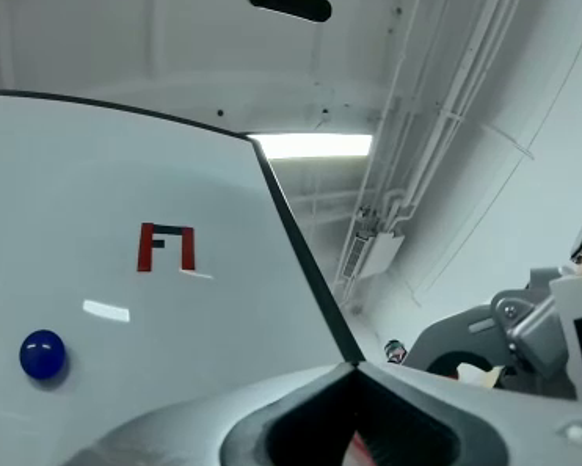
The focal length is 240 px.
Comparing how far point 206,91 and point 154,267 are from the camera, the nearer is point 154,267.
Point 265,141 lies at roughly 161 cm from the camera.
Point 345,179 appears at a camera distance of 295 cm.
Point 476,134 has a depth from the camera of 189 cm.
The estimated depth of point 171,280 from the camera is 18 cm.
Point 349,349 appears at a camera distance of 19 cm.
